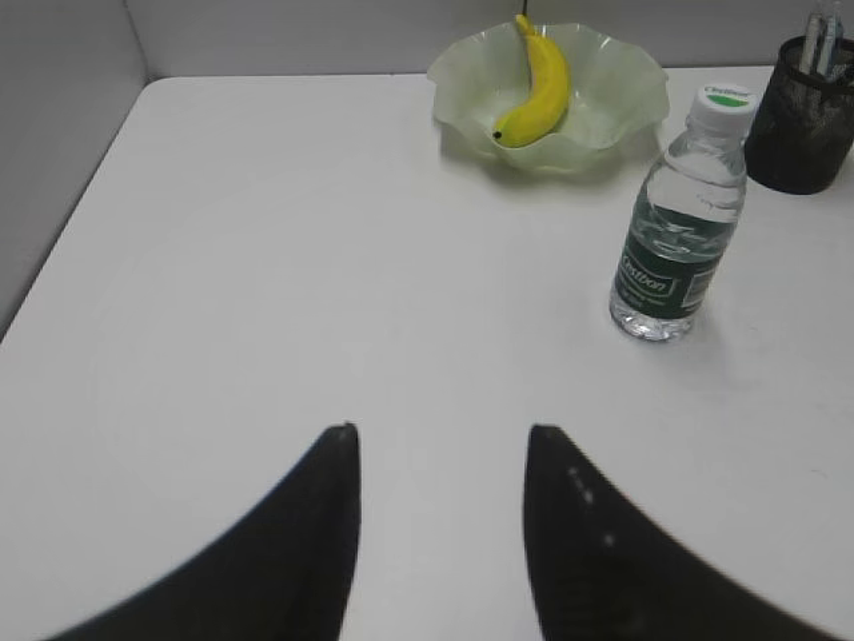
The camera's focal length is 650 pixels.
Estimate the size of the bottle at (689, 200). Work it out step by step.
True span ≈ 16.8 cm
Endpoints: (639, 336), (733, 86)
Apparent span = sqrt((733 - 639)^2 + (336 - 86)^2) = 267 px
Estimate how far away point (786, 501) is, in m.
0.37
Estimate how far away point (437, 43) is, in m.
0.67
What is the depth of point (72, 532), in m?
0.36
